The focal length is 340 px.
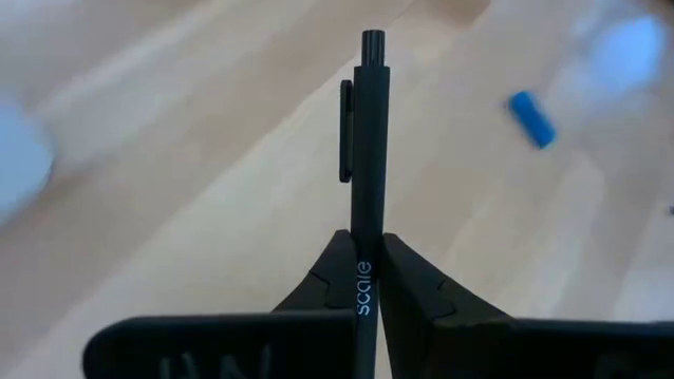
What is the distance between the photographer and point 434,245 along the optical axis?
9.13 inches

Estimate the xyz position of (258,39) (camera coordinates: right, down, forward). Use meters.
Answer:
(-0.054, -0.103, 0.235)

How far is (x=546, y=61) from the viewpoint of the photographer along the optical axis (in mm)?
317

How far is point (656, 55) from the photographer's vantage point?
1.232 ft

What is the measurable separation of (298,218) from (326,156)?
4.6 centimetres

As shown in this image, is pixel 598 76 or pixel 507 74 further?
pixel 598 76

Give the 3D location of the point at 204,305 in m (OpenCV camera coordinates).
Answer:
(-0.071, 0.062, 0.182)

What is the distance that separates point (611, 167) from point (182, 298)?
362 millimetres

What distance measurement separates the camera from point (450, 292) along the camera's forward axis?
0.220ft

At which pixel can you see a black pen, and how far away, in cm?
[362,136], 9.7 cm

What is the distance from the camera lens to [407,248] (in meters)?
0.093

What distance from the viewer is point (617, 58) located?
1.157 feet

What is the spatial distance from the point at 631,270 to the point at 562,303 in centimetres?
8.4

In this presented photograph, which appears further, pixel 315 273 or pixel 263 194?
pixel 263 194

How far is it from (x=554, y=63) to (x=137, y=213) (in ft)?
1.202

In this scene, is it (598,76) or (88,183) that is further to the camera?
(598,76)

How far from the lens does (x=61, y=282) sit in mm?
167

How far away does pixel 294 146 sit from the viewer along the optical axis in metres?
0.222
